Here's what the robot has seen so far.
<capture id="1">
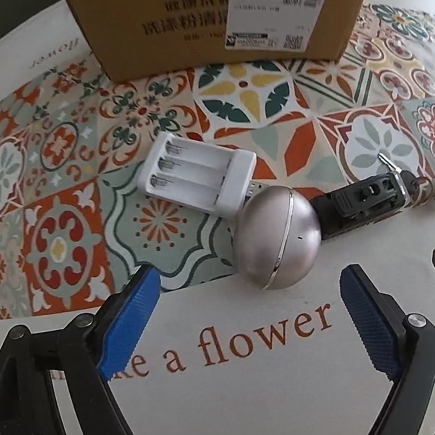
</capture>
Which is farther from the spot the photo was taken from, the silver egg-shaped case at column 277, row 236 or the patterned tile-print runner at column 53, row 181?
It would be the patterned tile-print runner.
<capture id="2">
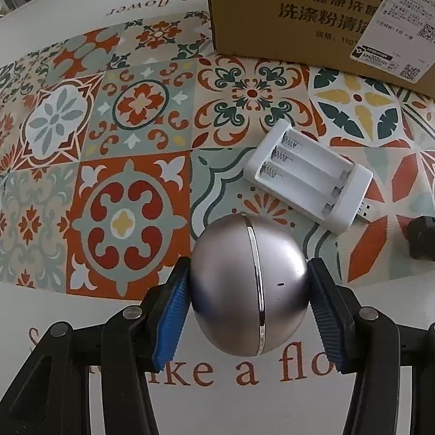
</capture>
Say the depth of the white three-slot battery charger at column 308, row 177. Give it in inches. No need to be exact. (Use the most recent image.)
Maybe 7 inches.
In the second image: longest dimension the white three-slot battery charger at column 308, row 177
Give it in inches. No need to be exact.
Estimated 3 inches.
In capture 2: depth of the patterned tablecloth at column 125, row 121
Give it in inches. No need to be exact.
The depth is 7 inches.
